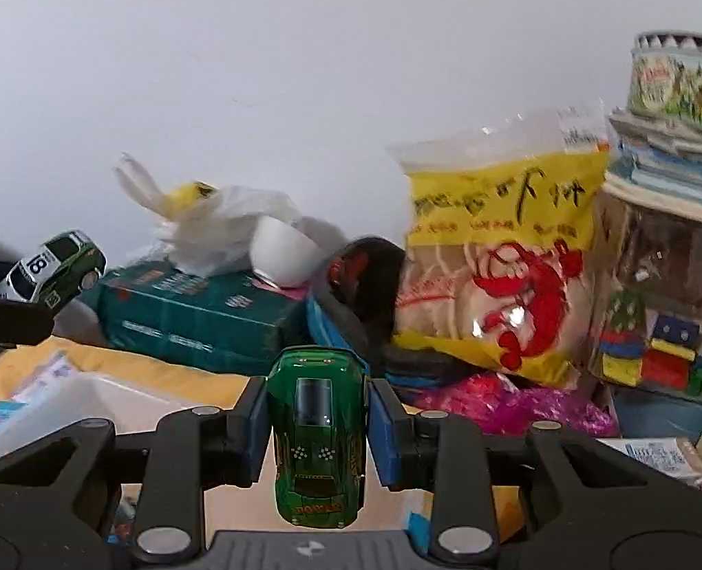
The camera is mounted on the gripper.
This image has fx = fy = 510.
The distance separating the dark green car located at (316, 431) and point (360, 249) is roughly 49.8 cm.
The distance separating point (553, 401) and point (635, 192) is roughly 22.0 cm.
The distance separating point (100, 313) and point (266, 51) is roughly 40.7 cm.
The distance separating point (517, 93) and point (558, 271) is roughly 22.3 cm.
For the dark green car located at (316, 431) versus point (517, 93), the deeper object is point (517, 93).
